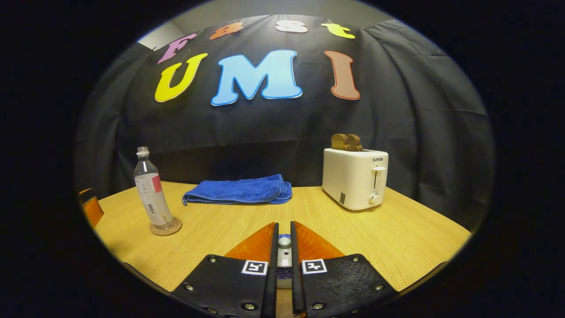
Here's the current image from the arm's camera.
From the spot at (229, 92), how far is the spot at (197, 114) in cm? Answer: Somewhere around 16.7 cm.
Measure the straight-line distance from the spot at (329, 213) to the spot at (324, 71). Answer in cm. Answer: 61.5 cm or so.
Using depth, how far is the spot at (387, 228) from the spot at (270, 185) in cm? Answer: About 36.9 cm.
